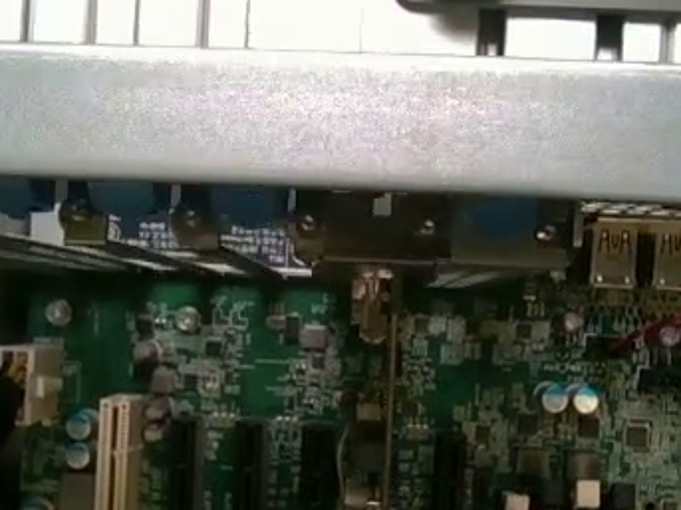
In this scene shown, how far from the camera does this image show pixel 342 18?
27.3cm

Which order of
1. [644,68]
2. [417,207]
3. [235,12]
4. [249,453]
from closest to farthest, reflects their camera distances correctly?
[644,68]
[417,207]
[249,453]
[235,12]

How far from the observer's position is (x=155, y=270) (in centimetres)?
24.9

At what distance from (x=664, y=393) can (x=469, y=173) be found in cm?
17.5

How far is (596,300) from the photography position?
0.242 meters

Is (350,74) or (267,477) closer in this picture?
(350,74)

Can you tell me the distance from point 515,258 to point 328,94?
55 mm

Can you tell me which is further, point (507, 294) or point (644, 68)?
point (507, 294)

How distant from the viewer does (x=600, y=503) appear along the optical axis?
225mm

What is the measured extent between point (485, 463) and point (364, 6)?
0.157 meters

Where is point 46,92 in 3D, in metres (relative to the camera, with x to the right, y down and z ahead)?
(-0.036, -0.020, 0.097)

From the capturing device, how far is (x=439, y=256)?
13.7 centimetres

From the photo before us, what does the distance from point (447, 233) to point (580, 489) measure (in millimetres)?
121

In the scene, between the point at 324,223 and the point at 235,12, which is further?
the point at 235,12

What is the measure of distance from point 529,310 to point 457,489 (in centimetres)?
5.9

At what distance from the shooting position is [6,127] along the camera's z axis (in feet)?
0.318

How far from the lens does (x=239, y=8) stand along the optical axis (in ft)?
0.893

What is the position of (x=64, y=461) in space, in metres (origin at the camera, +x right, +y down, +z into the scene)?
(-0.088, 0.066, 0.244)

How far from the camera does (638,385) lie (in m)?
0.237

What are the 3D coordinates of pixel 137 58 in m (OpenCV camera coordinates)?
(-0.025, -0.024, 0.097)

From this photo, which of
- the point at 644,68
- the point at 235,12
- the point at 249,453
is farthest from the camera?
the point at 235,12

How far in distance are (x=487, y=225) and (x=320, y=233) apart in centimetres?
2.9

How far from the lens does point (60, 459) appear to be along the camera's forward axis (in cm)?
24.4
